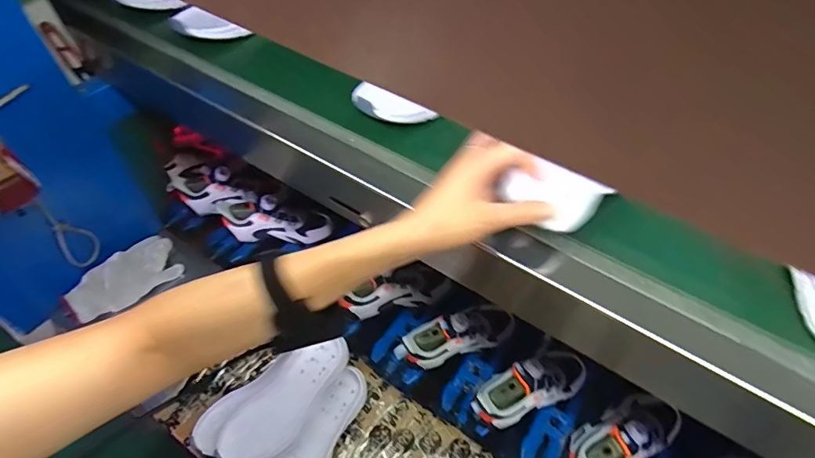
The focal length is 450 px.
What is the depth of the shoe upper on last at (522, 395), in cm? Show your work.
Edges: (474, 412), (583, 361)
Physical size: about 18.4 cm
Size in pixels = sqrt((583 - 474)^2 + (412 - 361)^2) = 120 px
Distance = focal length * physical size / size in pixels = 450 * 18.4 / 120 = 69.0 cm
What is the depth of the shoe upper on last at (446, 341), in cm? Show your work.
Edges: (396, 356), (512, 315)
Physical size: about 20.3 cm
Size in pixels = sqrt((512 - 396)^2 + (356 - 315)^2) = 123 px
Distance = focal length * physical size / size in pixels = 450 * 20.3 / 123 = 74.3 cm
